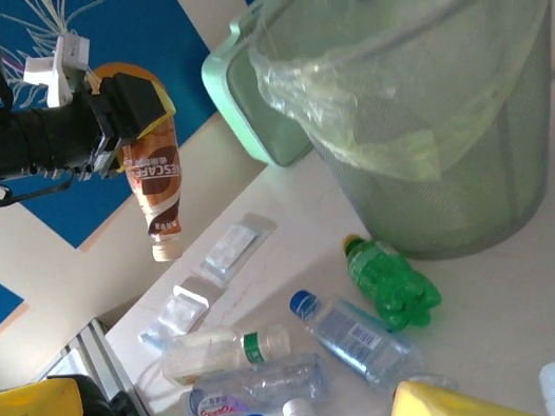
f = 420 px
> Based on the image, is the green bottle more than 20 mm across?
yes
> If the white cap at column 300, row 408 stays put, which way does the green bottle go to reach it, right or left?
left
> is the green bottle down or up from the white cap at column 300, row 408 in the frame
up
